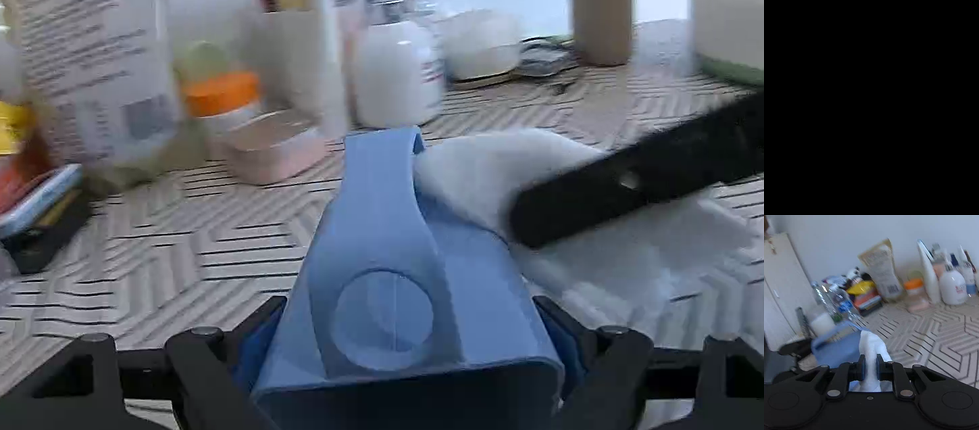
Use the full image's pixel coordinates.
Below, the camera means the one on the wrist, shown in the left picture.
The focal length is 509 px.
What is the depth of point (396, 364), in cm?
9.7
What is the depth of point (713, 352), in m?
0.080
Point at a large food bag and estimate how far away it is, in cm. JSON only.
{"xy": [89, 41], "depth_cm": 31.4}
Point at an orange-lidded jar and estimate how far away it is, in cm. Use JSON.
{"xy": [225, 102], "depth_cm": 37.6}
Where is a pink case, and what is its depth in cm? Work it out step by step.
Position in the image: (273, 152)
Edge pixels: (228, 171), (315, 126)
Span in pixels = √((315 − 228)² + (171 − 126)²) = 98 px
Physical span ≈ 7.0 cm
Distance = focal length × physical span / span in pixels = 509 × 7.0 / 98 = 36.4 cm
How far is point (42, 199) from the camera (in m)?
0.286
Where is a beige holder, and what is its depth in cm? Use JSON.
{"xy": [603, 7], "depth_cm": 46.5}
